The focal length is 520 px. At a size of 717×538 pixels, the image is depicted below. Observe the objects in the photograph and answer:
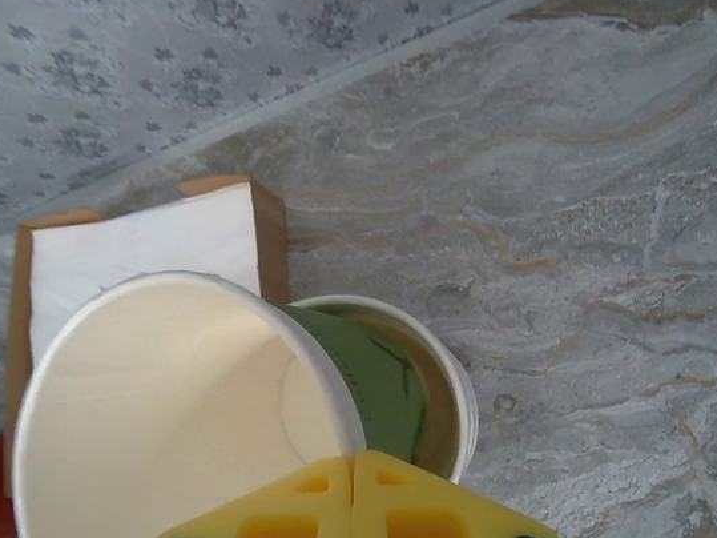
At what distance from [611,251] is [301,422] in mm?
256

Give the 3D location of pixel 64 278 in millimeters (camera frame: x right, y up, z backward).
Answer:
(-233, -8, -403)

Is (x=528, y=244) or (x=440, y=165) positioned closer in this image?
(x=528, y=244)

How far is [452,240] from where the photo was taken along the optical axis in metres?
0.368

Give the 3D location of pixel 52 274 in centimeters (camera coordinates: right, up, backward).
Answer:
(-24.4, -0.5, -40.5)

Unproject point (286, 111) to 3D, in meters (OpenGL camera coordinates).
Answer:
(-0.059, 0.129, -0.428)

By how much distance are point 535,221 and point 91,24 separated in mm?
317

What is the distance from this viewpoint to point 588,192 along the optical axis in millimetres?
350

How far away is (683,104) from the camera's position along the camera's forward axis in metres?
0.346

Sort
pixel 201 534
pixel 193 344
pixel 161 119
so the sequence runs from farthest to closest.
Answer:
1. pixel 161 119
2. pixel 193 344
3. pixel 201 534

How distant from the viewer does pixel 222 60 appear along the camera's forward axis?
1.285 feet

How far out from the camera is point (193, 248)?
1.238 feet

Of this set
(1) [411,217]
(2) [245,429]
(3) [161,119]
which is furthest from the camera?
(3) [161,119]

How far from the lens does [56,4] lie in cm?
30.9

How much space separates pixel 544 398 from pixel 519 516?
28.5 centimetres

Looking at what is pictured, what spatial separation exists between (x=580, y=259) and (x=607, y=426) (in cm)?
10.7

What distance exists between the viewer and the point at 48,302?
401mm

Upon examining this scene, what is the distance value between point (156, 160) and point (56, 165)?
8.9cm

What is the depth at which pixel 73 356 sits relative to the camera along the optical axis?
0.117m

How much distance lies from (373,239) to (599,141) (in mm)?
167

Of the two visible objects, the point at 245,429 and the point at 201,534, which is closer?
the point at 201,534

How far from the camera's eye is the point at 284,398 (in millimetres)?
173

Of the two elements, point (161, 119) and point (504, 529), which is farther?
point (161, 119)
